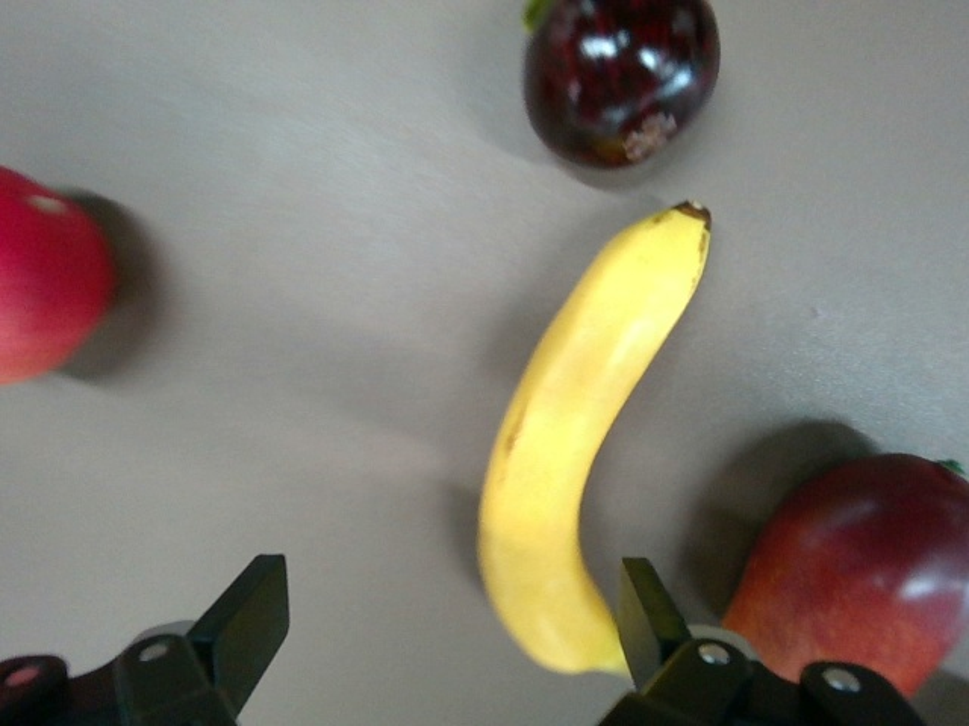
**Question:** If the apple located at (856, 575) is going to bump into the banana by moving sideways, it has to move which way in the picture, right or left?
A) right B) left
**Answer:** B

**Question:** Swiping the apple toward the gripper: left or right, from the camera's view?
A) left B) right
**Answer:** A

**Question:** If the photo is rotated 90 degrees clockwise, which ends up farther left: the apple or the banana?
A) the apple B) the banana
**Answer:** A

**Question:** Suppose the image is a map with north at the top. Is the apple north of the banana?
A) no B) yes
**Answer:** A

